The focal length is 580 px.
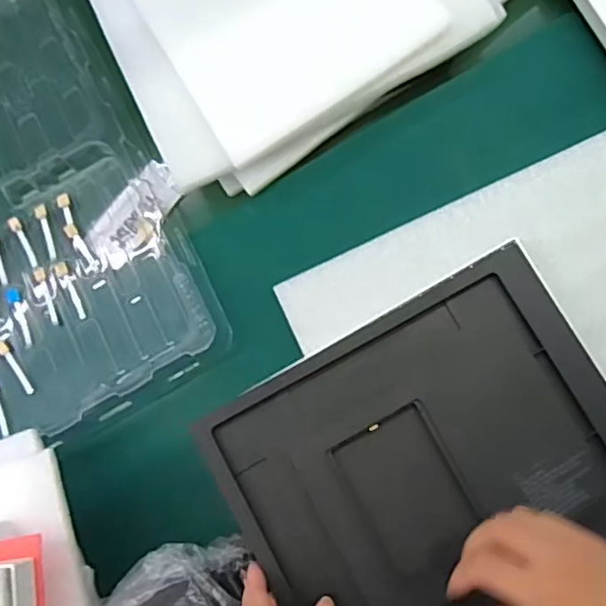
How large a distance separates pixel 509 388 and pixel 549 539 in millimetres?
139

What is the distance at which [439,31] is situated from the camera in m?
0.495

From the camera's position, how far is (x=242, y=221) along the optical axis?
56.7 cm

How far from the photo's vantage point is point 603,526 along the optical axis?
402 mm

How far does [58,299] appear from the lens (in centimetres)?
58.9

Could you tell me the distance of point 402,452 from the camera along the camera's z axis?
43.7 cm

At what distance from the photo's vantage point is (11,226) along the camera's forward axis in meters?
0.616

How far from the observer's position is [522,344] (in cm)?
44.5

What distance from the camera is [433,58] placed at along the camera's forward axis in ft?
1.648

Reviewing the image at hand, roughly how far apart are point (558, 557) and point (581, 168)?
332 mm

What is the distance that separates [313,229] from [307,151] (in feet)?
0.239

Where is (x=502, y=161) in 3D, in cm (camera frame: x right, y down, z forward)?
(19.3, -13.3, 53.6)

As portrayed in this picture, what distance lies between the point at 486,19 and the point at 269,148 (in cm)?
21.4

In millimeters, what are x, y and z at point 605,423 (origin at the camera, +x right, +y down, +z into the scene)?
(238, 95, 420)

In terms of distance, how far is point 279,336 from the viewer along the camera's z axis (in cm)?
56.7

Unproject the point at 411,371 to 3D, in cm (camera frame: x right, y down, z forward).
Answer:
(8.9, 5.6, 45.1)

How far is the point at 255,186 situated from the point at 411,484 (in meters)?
0.295

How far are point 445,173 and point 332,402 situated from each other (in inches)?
10.01
